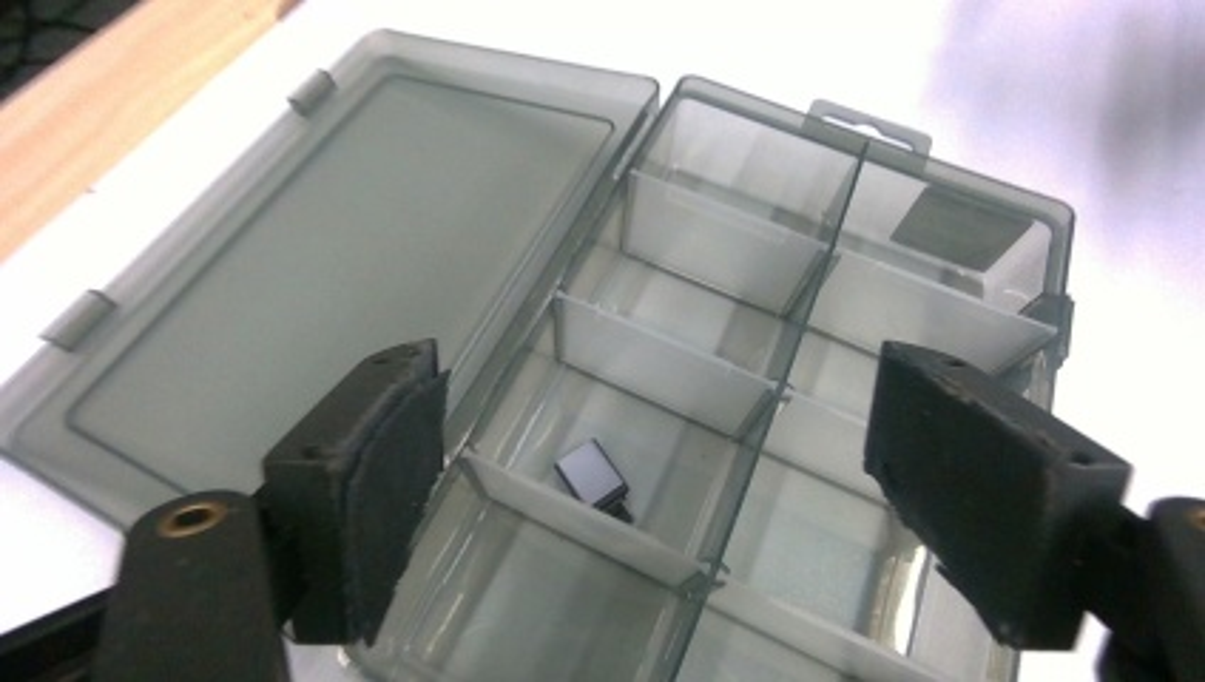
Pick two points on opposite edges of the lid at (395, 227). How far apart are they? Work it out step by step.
Actual size ~ 21.1 cm
Endpoints: (100, 513), (564, 65)
Size in the image = sqrt((564 - 100)**2 + (513 - 65)**2) = 645 px
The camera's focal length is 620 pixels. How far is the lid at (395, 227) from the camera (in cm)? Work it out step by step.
Depth = focal length * actual size / size in the image = 620 * 21.1 / 645 = 20.3 cm
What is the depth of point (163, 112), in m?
0.272
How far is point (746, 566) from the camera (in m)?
0.174
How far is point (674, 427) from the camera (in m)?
0.192
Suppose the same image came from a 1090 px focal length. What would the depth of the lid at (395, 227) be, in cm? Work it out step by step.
Depth = focal length * actual size / size in the image = 1090 * 21.1 / 645 = 35.7 cm
